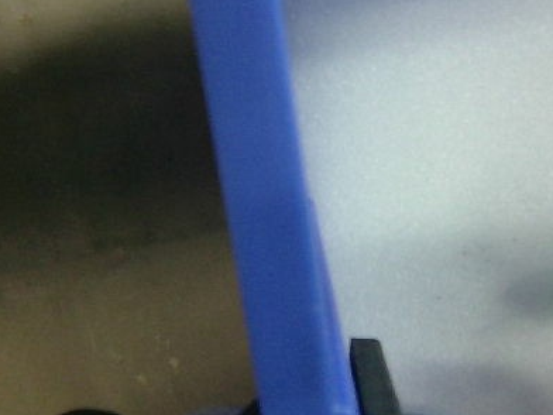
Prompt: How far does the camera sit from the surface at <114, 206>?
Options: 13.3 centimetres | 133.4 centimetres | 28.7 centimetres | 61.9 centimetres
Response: 28.7 centimetres

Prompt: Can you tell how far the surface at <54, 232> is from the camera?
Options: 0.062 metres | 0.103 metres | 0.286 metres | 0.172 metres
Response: 0.286 metres

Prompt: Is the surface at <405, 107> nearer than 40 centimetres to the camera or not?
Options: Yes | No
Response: Yes

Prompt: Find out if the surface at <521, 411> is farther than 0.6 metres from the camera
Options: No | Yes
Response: No

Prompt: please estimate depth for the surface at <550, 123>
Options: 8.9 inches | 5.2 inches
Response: 8.9 inches

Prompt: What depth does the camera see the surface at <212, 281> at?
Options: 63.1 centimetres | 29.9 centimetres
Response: 29.9 centimetres

